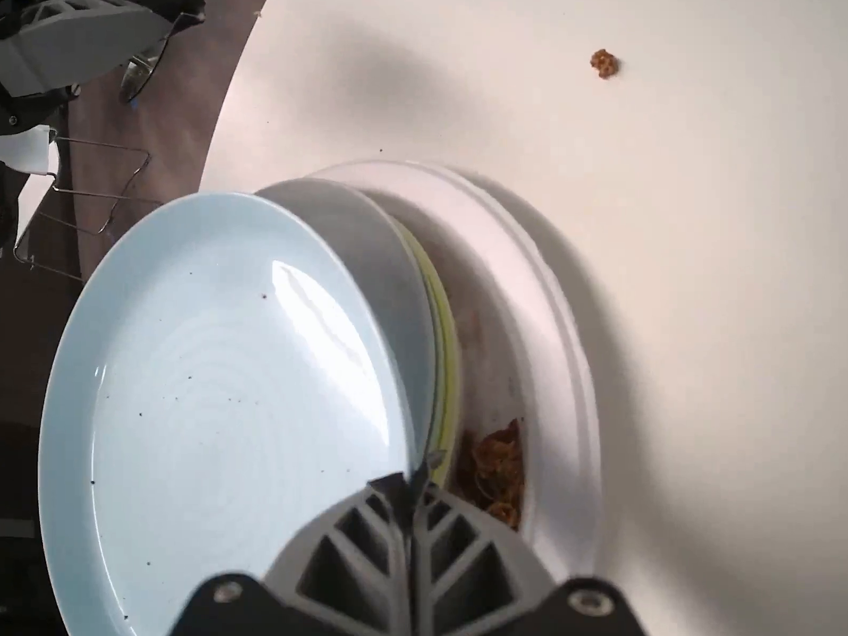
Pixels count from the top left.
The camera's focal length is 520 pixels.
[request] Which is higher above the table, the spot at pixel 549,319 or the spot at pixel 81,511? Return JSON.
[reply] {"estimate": "spot at pixel 81,511"}
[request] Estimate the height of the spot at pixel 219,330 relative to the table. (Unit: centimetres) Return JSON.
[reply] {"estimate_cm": 5.8}
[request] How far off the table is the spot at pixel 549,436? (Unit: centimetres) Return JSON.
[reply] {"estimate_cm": 2.1}
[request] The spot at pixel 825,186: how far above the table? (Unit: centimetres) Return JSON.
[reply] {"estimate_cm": 0.0}
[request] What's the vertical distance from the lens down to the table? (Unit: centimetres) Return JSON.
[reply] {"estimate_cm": 15.7}
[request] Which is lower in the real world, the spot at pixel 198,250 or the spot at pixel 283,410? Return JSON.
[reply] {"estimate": "spot at pixel 283,410"}
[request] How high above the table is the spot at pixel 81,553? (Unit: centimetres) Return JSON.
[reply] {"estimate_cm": 6.5}
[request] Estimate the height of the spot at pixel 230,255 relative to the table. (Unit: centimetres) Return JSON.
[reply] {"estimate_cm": 6.5}
